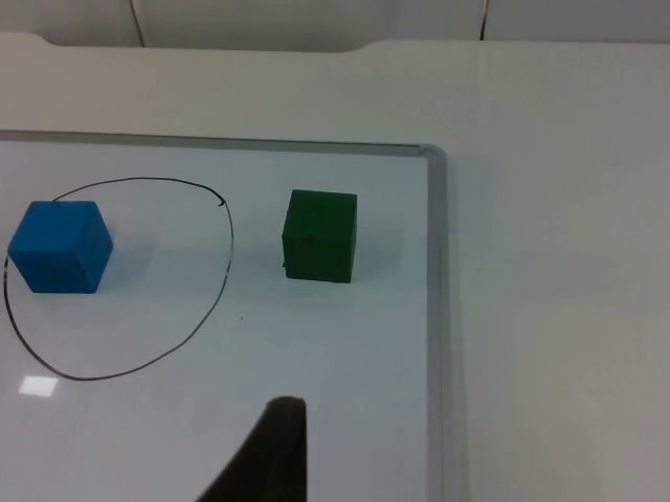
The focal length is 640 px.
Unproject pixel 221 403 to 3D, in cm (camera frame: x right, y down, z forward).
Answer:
(-7.4, 8.9, 42.1)

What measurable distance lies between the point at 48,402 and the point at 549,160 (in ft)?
1.483

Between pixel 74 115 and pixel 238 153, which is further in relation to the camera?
pixel 74 115

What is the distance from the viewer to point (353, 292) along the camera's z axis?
480 mm

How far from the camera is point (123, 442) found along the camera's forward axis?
406 millimetres

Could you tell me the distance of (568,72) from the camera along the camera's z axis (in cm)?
66.9

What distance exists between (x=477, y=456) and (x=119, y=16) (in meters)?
0.641

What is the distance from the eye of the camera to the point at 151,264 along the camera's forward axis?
1.659 ft

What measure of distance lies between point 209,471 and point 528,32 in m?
0.592

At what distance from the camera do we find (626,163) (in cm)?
57.2

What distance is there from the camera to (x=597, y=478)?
383 millimetres

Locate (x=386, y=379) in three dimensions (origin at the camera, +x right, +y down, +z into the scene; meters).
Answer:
(0.036, 0.074, 0.429)

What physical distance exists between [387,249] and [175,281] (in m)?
0.168

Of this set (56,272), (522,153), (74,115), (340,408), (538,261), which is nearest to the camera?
(340,408)

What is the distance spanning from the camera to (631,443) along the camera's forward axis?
39.7cm

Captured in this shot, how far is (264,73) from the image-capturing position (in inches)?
27.08

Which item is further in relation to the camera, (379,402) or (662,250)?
(662,250)
